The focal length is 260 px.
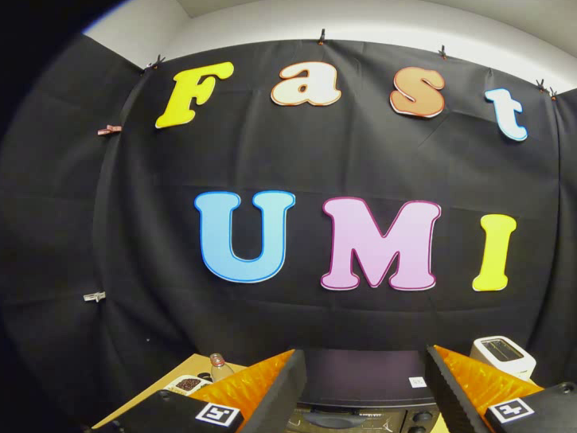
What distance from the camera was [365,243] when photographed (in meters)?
0.740

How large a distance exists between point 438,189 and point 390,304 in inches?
17.82

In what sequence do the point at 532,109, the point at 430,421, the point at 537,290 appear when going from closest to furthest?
the point at 430,421 < the point at 537,290 < the point at 532,109

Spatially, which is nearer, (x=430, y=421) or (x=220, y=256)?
(x=430, y=421)

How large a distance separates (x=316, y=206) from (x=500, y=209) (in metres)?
0.650

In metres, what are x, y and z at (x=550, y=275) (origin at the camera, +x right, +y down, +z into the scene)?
(1.018, 0.251, 0.618)

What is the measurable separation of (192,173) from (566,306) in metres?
1.554

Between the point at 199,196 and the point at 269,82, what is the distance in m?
0.517

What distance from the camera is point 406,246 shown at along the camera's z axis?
0.718 metres

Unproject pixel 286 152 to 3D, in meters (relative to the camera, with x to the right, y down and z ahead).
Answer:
(-0.017, -0.232, 0.812)

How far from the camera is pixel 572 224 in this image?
22.98 inches

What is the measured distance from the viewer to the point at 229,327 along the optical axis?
79.4 cm

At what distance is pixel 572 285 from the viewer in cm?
52.4

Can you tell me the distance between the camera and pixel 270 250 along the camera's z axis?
31.07 inches

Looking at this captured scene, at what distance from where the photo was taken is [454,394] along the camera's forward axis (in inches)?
2.53

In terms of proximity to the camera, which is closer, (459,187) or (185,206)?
(459,187)

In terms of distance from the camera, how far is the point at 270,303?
0.773 metres

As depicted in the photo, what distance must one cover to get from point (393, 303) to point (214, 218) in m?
0.640

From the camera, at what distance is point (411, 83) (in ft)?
2.632

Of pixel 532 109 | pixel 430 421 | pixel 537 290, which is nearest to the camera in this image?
pixel 430 421

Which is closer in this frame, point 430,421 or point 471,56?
point 430,421

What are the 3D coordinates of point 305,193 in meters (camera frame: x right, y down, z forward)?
(0.048, -0.082, 0.791)

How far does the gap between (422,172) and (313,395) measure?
776mm
